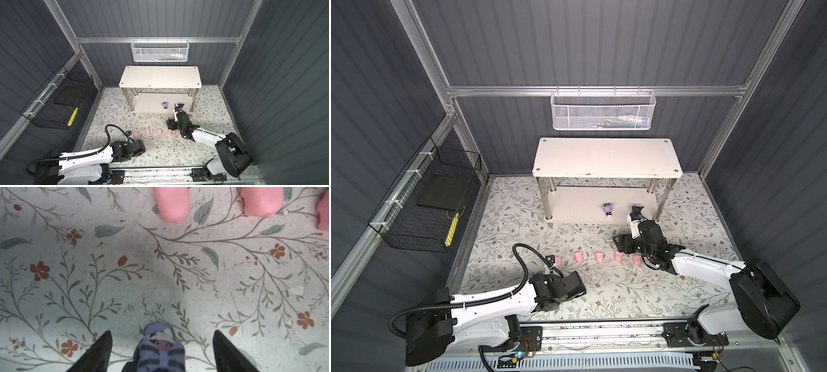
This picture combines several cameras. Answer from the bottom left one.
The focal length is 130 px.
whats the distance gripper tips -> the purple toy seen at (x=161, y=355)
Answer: About 1.3 cm
